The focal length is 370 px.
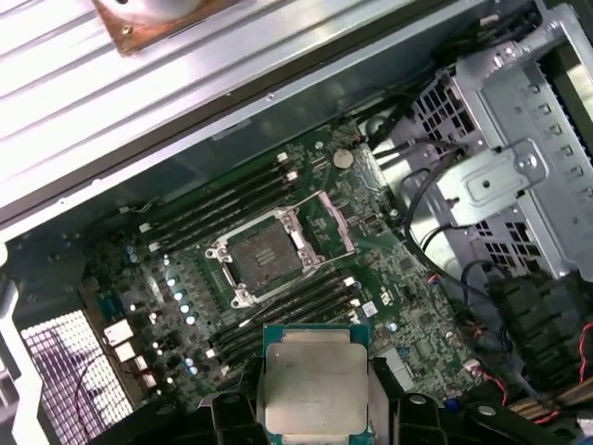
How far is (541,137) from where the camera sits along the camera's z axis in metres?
0.293

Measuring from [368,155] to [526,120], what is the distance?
0.455ft

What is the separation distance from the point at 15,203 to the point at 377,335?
0.316 m

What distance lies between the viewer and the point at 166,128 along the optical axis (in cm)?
21.5

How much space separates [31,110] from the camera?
14.98 inches

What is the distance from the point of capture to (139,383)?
34.3 cm

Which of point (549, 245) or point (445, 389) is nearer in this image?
point (549, 245)

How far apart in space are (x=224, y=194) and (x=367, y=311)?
0.185 meters

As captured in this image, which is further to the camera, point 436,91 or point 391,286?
point 391,286

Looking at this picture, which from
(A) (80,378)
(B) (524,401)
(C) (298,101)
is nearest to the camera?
(C) (298,101)

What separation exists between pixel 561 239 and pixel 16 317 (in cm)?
39.9

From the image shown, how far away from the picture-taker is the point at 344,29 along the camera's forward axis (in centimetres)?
38.9

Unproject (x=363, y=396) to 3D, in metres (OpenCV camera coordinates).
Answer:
(0.029, 0.070, 0.152)

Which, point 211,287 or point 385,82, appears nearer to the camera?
point 385,82

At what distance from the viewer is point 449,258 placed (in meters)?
0.386

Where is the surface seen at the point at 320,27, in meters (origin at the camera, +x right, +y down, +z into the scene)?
(0.026, -0.213, 0.389)

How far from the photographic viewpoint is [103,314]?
348 millimetres

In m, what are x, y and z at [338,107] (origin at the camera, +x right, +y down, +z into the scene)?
(0.040, -0.110, 0.336)

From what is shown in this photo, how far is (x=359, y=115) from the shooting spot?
38.7 cm

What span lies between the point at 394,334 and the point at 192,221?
232mm

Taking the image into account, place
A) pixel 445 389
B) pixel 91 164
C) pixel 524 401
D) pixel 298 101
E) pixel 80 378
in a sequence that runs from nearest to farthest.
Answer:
1. pixel 91 164
2. pixel 298 101
3. pixel 80 378
4. pixel 524 401
5. pixel 445 389

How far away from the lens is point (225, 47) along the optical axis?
1.270 ft

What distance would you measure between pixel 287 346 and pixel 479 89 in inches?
10.33
